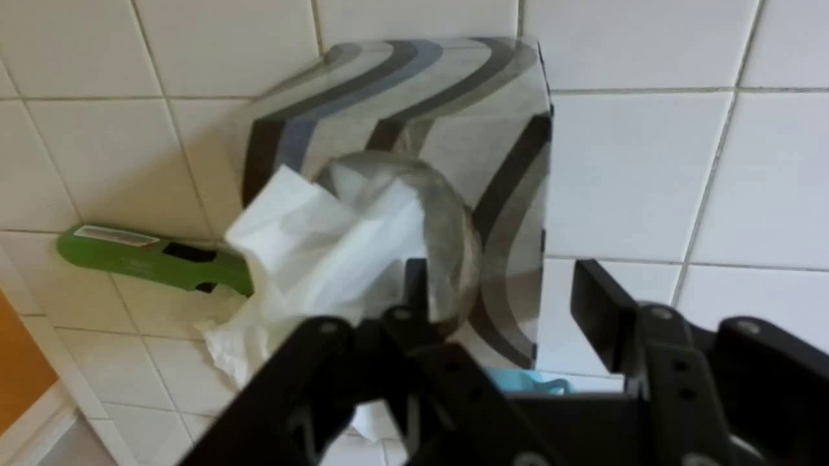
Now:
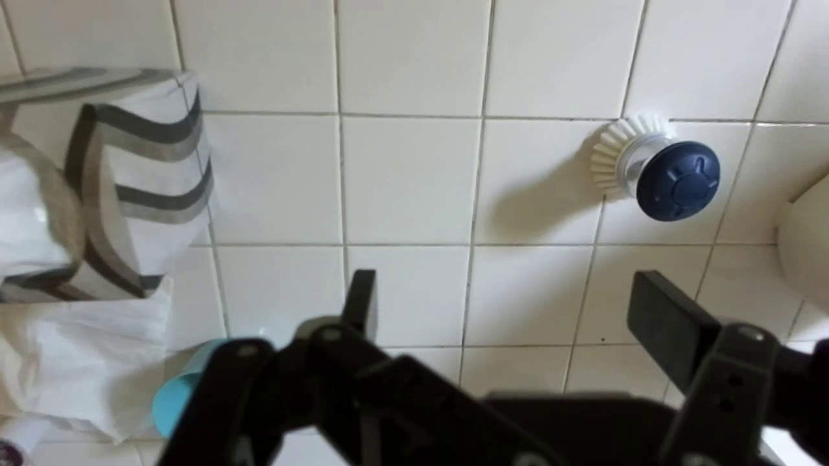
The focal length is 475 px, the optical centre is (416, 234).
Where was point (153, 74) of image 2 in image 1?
[497, 46]
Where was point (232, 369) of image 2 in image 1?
on the gripper
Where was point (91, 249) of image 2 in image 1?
[480, 308]
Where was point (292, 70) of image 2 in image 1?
[681, 26]
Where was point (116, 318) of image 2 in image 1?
hidden
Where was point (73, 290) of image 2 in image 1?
hidden
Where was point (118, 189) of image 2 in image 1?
[542, 235]
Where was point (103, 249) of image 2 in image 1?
[496, 310]
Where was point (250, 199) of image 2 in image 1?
[570, 202]
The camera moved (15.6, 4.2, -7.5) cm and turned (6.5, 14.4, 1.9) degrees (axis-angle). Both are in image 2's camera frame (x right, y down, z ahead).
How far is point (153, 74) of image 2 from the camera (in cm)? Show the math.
Match in image 1: (497, 46)
Lens distortion: small
With the camera's turn undone = (497, 46) rotated by (-6.5, -14.4, -1.9) degrees = (371, 107)
Disparity in x = 371 - 153 = 218 px
Pixels from centre = 371 - 416 = -45 px
Depth = (focal length * move right - pixels from centre * move ahead) / disparity = (475 * 15.6 - (-45) * (-7.5)) / 218 = (7410 - 337.5) / 218 = 7072.5 / 218 = 32.4 cm
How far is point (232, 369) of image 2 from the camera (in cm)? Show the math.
Match in image 1: it moves with the camera, so can't triangulate
Depth ≈ 10.1 cm
